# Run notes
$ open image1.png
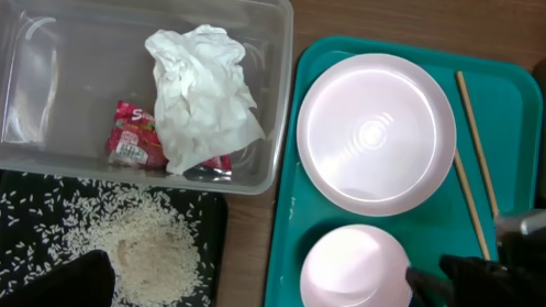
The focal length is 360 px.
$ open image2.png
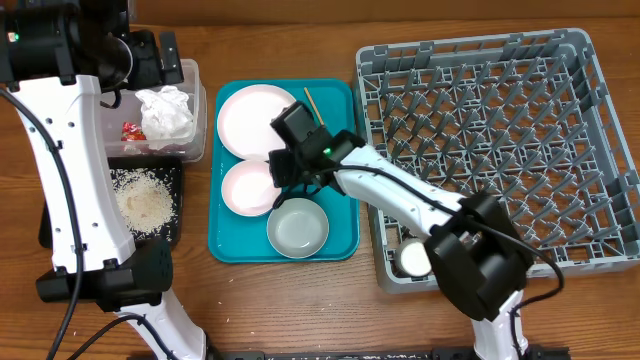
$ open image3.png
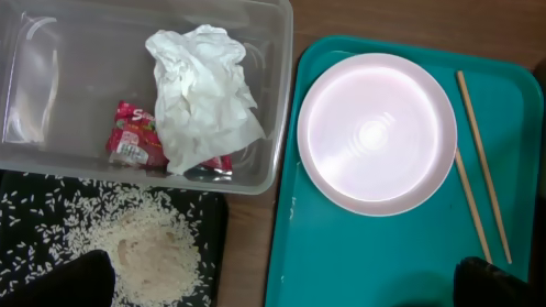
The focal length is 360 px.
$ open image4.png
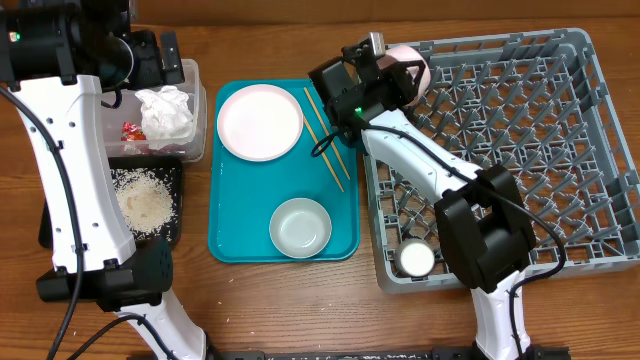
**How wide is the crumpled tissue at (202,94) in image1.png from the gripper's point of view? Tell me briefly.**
Close to 98 mm.

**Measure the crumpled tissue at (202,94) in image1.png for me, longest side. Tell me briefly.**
140 mm or so.

